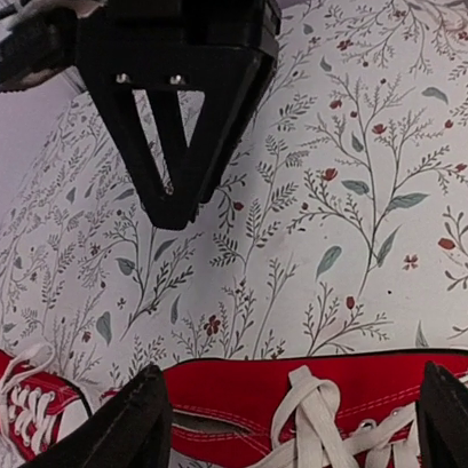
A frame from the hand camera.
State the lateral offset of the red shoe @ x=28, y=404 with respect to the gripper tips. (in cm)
20.5 centimeters left
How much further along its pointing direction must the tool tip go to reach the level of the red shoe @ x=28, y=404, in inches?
2.6 inches
